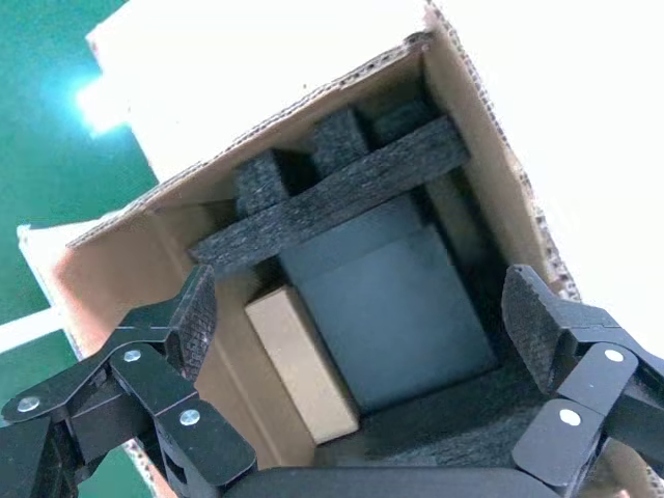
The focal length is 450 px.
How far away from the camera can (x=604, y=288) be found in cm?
42.2

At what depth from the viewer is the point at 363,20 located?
1.276 feet

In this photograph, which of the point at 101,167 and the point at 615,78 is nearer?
the point at 615,78

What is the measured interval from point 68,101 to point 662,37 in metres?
0.542

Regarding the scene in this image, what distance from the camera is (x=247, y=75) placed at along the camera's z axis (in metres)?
0.419

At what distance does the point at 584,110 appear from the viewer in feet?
1.248

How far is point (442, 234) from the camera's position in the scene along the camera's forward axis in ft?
1.438

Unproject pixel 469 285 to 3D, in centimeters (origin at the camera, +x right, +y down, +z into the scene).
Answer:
(13.7, 3.7, 45.2)

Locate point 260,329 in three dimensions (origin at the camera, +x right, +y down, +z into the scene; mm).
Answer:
(-70, 80, 445)

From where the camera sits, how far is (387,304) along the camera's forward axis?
18.16 inches

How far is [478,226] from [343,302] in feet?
0.500

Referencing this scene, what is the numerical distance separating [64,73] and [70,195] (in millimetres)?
128

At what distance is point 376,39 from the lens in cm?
39.0

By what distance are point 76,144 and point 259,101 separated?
0.704 feet

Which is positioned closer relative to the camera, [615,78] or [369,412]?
[615,78]

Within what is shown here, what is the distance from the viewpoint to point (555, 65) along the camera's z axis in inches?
14.73

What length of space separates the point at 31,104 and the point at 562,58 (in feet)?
1.697

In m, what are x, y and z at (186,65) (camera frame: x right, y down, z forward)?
(-0.138, -0.174, 0.426)

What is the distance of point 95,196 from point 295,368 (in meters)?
0.288

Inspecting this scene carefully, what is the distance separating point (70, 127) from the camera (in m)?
0.472
